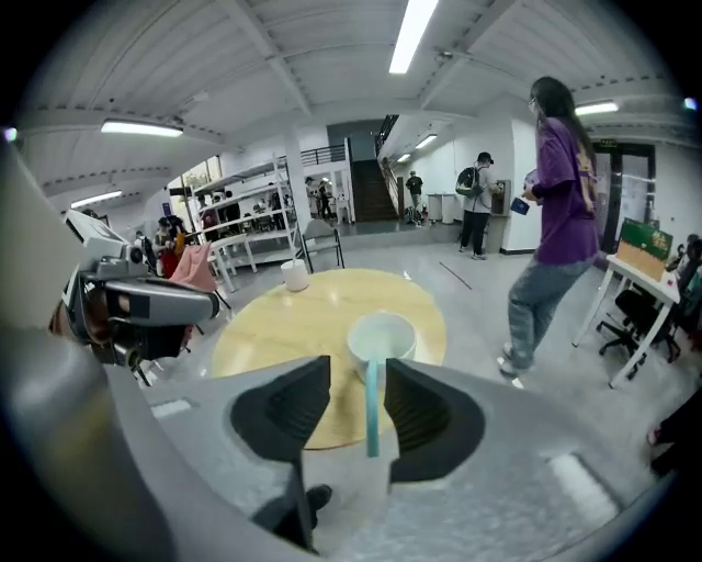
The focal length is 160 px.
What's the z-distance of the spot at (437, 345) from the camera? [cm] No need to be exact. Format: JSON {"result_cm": 30}
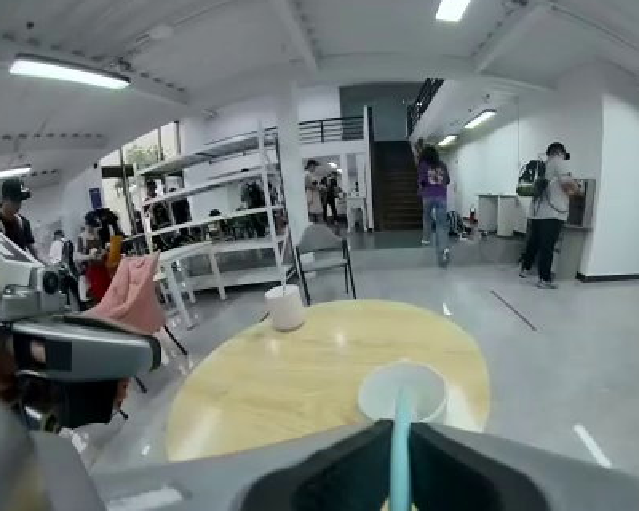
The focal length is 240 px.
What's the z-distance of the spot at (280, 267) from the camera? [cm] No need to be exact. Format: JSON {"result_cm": 315}
